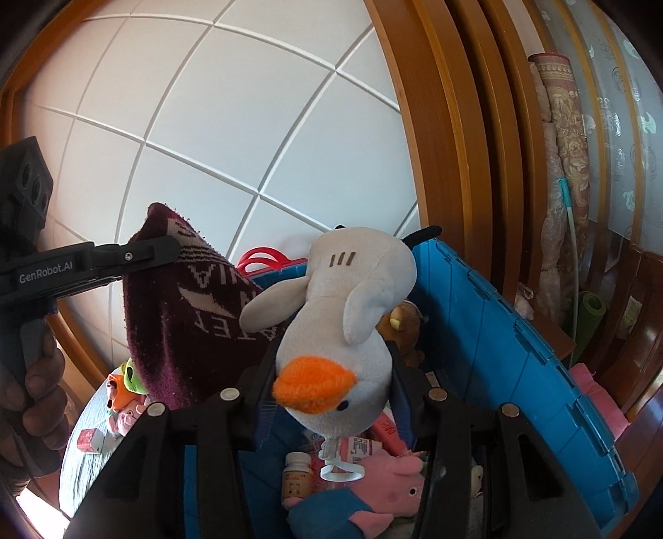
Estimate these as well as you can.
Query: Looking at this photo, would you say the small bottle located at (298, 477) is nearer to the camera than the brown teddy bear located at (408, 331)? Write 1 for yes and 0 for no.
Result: 1
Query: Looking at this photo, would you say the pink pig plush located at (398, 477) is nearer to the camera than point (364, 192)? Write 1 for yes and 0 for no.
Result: 1
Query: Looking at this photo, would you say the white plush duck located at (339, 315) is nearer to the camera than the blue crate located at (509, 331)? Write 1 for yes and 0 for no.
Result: 1
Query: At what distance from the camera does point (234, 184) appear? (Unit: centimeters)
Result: 65 centimeters, roughly.
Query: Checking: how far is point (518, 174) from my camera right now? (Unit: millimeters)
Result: Somewhere near 561 millimeters.
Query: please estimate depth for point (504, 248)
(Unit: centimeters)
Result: Looks like 68 centimeters.
